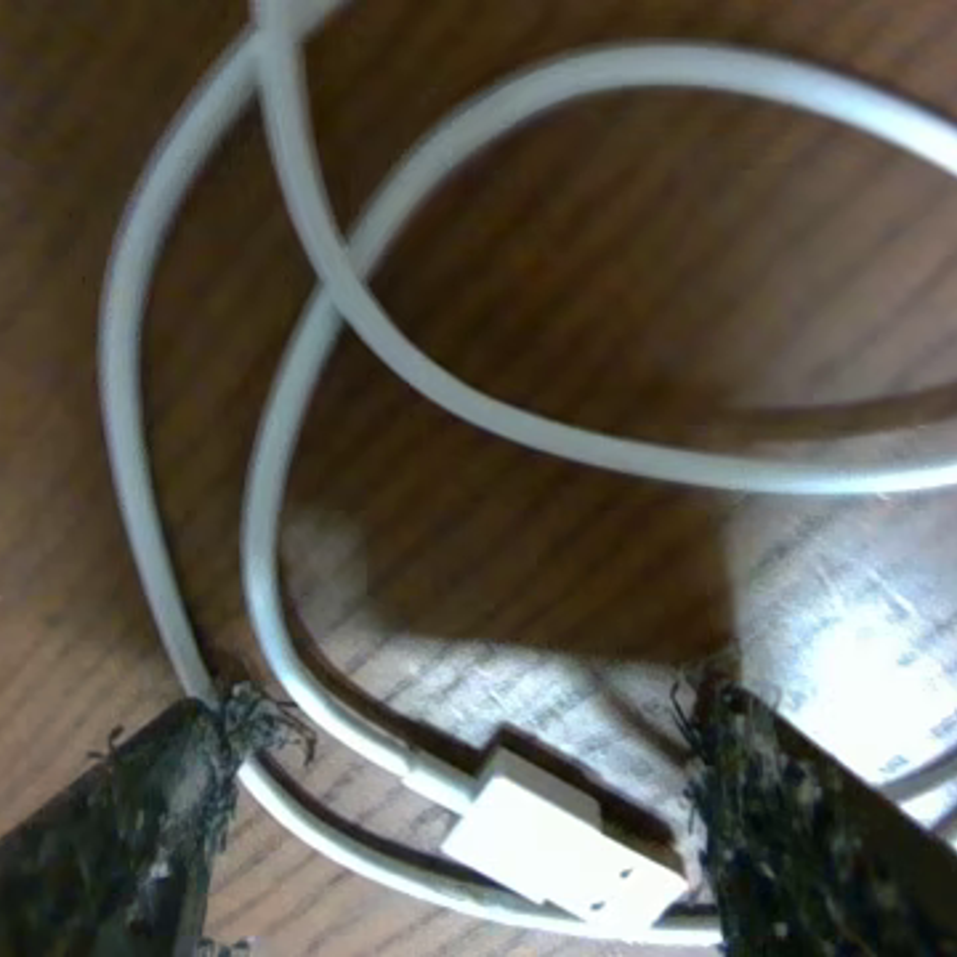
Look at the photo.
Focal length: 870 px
Measure longest side of the small white plug at (532, 838).
Options: 0.026 metres | 0.053 metres | 0.106 metres | 0.013 metres
Answer: 0.026 metres
How far off is the small white plug at (532, 838) from whoever took this picture?
Options: 0.380 metres | 0.195 metres | 0.101 metres
Answer: 0.101 metres
